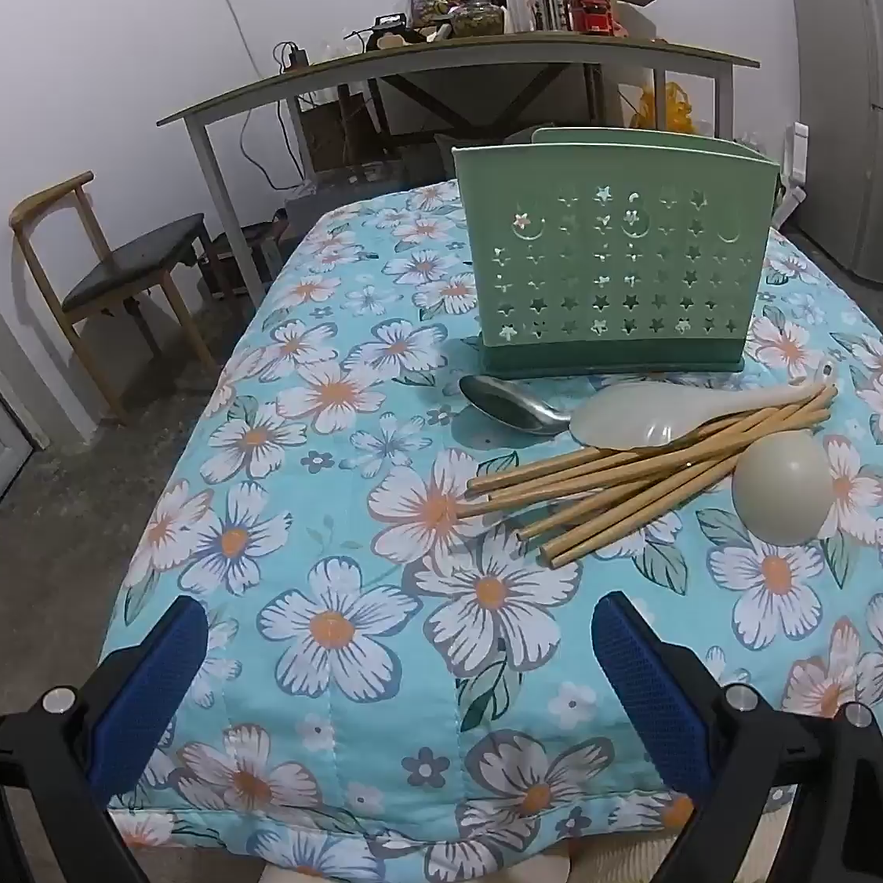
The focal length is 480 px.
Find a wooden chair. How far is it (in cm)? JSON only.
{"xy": [116, 275], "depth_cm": 96.7}
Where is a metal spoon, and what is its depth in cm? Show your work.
Pixel: (512, 405)
Edges: (462, 377), (561, 432)
Size in pixels = sqrt((561 - 462)**2 + (432 - 377)**2) = 113 px
Physical size ~ 6.2 cm
Depth = focal length * physical size / size in pixels = 480 * 6.2 / 113 = 26.3 cm
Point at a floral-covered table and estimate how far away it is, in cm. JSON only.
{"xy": [367, 565], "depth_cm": 21.9}
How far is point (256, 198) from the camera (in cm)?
182.4
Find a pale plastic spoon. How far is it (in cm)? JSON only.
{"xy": [641, 416], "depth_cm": 22.9}
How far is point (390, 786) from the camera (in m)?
0.160
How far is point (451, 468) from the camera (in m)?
0.249
